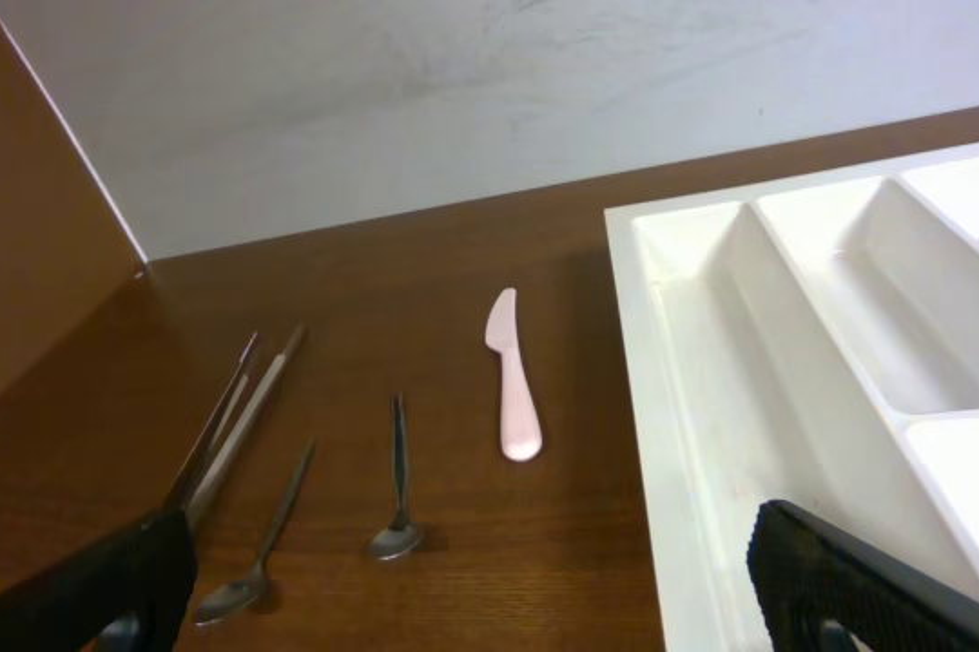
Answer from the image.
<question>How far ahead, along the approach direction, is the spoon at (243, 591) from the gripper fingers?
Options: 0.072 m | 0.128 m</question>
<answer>0.128 m</answer>
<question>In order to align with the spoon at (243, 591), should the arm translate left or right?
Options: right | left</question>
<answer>left</answer>
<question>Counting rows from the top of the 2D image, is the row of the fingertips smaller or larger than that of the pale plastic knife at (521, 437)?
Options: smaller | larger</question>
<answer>larger</answer>
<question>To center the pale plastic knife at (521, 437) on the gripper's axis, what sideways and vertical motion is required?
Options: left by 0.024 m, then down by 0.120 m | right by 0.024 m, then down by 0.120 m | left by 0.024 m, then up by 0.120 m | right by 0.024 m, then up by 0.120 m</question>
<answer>right by 0.024 m, then down by 0.120 m</answer>
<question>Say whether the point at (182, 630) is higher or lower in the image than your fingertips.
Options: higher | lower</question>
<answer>lower</answer>
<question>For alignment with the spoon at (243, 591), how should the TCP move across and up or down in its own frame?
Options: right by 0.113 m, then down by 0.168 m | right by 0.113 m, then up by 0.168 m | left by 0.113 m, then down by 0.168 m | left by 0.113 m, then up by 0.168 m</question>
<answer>left by 0.113 m, then down by 0.168 m</answer>
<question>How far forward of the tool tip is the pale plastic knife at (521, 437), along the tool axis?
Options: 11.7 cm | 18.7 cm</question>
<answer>18.7 cm</answer>
